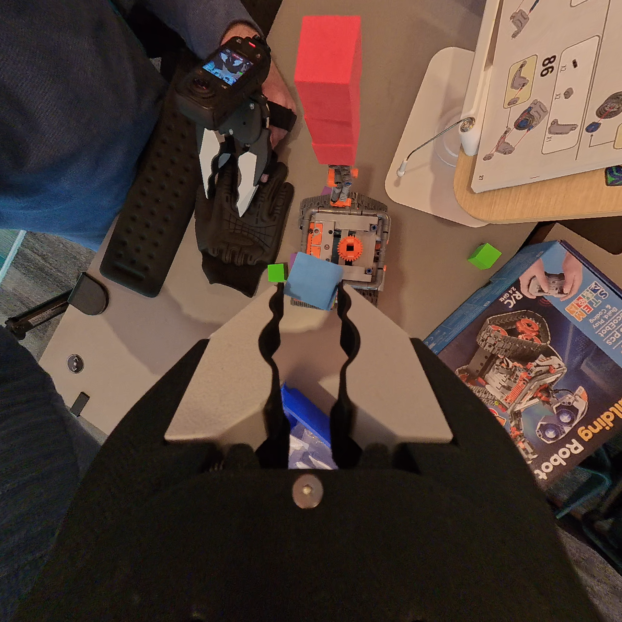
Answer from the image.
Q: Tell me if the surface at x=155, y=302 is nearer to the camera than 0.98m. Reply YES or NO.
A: YES.
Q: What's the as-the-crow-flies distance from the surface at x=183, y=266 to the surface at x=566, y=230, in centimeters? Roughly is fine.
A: 58cm.
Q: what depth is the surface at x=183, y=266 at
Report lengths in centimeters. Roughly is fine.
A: 44cm.
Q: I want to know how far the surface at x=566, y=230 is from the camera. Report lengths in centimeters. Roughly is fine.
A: 37cm.
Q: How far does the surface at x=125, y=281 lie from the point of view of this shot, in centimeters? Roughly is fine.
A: 43cm.
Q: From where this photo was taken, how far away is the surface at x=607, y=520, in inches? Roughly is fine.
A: 38in.
